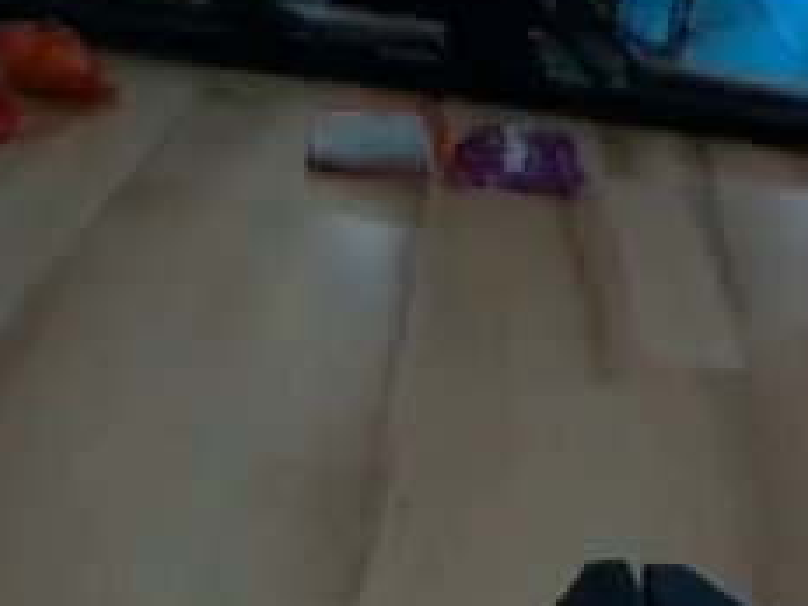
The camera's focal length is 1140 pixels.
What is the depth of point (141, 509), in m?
0.324
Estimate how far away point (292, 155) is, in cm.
57.7
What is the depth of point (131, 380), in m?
0.380
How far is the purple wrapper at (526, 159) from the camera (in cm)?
60.5
